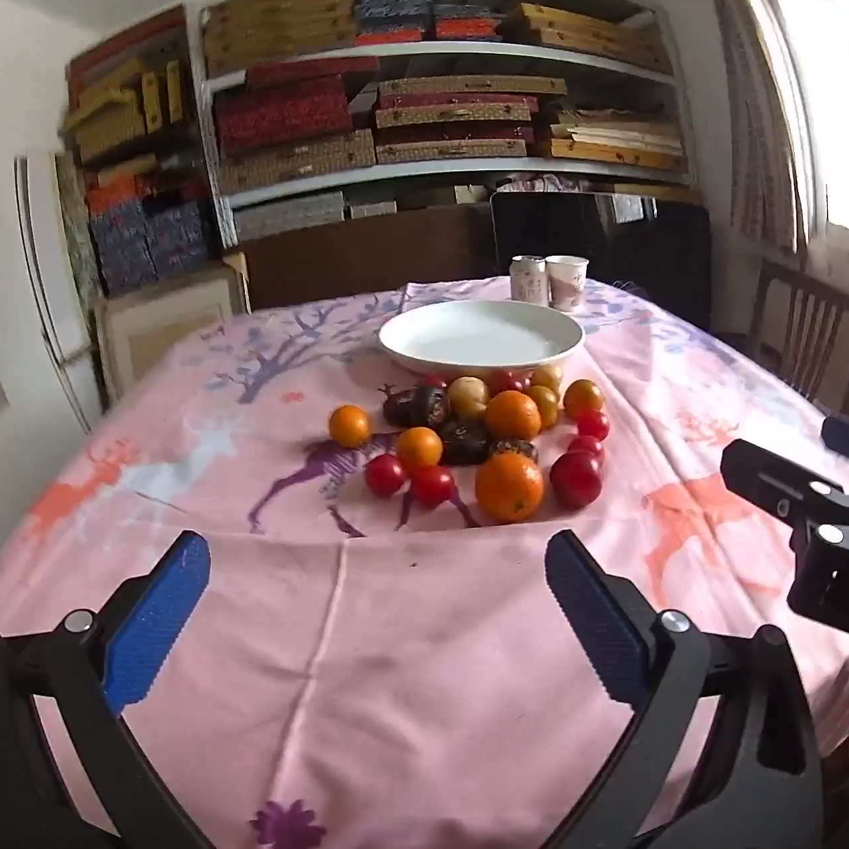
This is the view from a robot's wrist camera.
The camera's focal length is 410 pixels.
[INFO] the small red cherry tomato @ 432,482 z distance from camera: 28 cm.
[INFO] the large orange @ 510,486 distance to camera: 24 cm.
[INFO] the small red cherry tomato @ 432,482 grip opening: 3 cm.
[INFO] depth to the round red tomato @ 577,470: 25 cm.
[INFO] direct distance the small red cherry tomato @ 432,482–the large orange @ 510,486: 6 cm.
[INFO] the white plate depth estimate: 55 cm.
